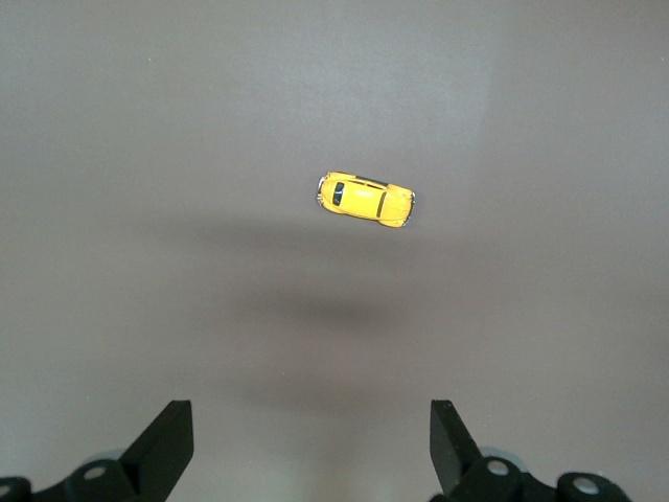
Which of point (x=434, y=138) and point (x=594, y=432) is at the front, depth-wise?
Point (x=434, y=138).
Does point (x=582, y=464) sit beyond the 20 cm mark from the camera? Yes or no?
Yes.
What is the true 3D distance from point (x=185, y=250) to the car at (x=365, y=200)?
23 cm.
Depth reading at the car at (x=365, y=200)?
45 cm.
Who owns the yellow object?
Can't tell from the photo
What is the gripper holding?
Nothing, it's empty
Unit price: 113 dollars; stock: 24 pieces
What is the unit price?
The unit price is 113 dollars.
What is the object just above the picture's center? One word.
Car
